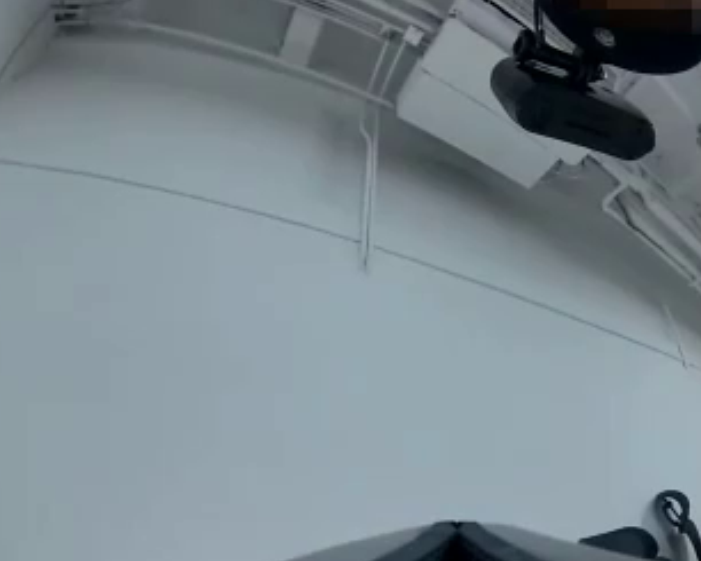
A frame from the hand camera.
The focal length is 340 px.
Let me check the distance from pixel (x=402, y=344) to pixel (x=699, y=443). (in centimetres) 218.7 centimetres
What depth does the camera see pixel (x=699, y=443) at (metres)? 1.317 metres
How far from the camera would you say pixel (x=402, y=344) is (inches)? 43.6 inches
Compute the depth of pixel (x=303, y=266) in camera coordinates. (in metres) 1.183 metres
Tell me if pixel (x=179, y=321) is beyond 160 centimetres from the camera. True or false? false
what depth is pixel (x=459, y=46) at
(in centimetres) 138.9 centimetres
